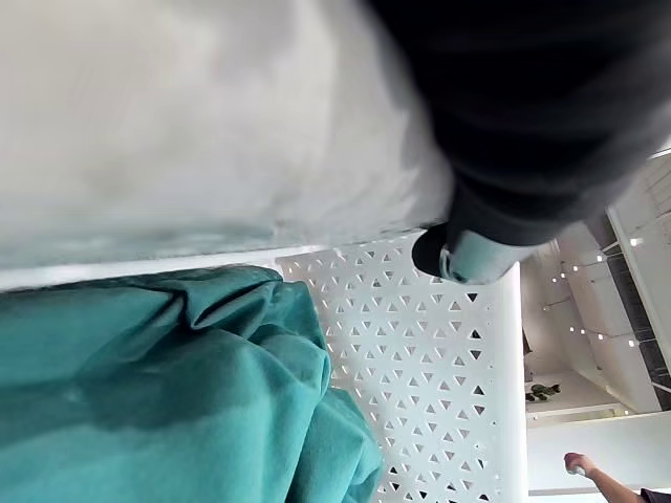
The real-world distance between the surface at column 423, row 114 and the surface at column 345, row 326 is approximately 160 mm.
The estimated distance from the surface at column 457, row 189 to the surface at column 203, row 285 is 84 mm.
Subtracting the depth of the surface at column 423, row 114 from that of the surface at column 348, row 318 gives 143 mm.
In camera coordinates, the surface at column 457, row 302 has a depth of 163 mm.
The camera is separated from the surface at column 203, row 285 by 106 mm.
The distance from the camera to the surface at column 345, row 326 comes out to 203 mm.
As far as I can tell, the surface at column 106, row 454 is 70 mm from the camera.
